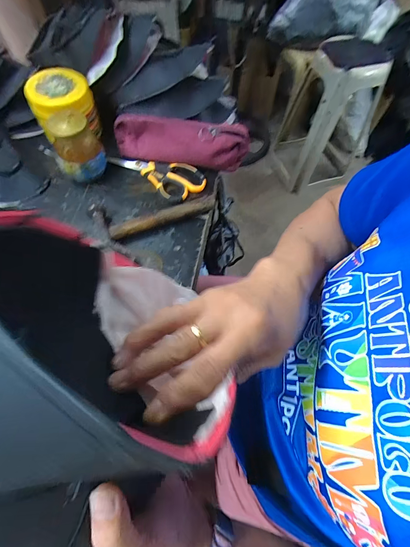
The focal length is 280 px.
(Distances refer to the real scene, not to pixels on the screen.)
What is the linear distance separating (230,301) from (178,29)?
204.9 cm

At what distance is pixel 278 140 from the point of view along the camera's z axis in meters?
1.408

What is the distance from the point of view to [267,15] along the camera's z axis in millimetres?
1051

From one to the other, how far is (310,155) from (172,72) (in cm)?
95.2

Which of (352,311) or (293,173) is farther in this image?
(293,173)

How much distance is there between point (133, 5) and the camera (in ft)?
4.654

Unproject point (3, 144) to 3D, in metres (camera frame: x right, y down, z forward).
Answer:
(-0.325, -0.207, 0.444)

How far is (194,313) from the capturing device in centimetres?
19.5

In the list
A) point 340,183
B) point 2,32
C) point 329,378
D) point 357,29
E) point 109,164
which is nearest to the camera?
point 329,378

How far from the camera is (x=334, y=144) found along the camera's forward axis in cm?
138.8

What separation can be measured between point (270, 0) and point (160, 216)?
107.7 centimetres

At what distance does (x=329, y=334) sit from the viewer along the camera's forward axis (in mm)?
233

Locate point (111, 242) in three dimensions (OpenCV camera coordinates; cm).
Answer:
(-13.2, -4.4, 39.1)

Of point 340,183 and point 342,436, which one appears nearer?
point 342,436

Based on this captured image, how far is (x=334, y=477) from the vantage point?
0.642 feet

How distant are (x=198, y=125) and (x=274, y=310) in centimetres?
37.8

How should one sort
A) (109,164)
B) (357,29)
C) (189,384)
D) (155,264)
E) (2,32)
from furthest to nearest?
(2,32)
(357,29)
(109,164)
(155,264)
(189,384)

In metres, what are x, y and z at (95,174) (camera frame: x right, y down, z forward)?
(-0.182, -0.164, 0.459)

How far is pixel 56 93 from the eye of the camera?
1.460 feet

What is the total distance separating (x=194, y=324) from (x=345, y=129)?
152.2 centimetres

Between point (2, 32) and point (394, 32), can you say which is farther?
point (2, 32)

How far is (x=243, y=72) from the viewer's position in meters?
1.256

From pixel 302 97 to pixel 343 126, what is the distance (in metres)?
0.252
